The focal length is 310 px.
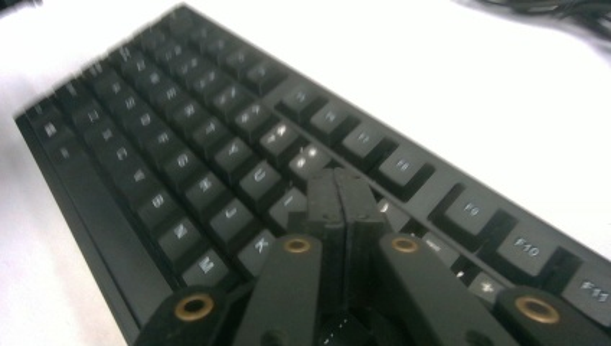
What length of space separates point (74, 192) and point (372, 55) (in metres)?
0.172

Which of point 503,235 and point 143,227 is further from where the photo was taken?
point 143,227

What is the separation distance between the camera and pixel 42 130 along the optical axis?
16.9 cm

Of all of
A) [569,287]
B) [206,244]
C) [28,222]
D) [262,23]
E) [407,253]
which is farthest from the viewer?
[262,23]

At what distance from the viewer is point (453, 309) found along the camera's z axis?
5.1 centimetres

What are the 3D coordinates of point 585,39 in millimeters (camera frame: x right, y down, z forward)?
(150, -71, 167)

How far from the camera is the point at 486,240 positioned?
10.0cm

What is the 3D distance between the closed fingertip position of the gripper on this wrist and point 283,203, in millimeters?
19

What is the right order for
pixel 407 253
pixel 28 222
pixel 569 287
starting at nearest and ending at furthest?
pixel 407 253
pixel 569 287
pixel 28 222

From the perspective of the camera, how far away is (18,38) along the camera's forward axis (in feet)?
0.856

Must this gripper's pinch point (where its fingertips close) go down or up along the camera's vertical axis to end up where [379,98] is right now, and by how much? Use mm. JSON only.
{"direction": "up", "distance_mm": 46}

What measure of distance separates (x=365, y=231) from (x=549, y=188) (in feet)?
0.336

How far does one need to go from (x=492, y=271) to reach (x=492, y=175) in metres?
0.054

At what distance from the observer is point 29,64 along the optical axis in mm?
238

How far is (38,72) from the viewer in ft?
0.757

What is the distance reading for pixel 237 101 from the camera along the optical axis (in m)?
0.151

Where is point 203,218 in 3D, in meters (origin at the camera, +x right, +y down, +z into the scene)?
(-0.040, 0.018, 0.123)

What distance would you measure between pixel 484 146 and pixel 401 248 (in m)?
0.101

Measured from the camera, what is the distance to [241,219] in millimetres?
119

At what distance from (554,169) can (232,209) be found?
5.33 inches

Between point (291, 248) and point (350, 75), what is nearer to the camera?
point (291, 248)

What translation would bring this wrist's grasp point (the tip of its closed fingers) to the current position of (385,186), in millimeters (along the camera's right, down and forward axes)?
(21, -1, 6)

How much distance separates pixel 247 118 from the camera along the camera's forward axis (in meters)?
0.144

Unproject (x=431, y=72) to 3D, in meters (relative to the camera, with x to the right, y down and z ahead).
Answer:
(0.070, -0.055, 0.172)

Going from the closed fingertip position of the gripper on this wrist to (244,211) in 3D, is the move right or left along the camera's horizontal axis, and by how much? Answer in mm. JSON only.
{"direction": "left", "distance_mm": 32}

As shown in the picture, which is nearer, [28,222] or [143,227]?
[143,227]

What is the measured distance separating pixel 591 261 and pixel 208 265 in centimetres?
12.2
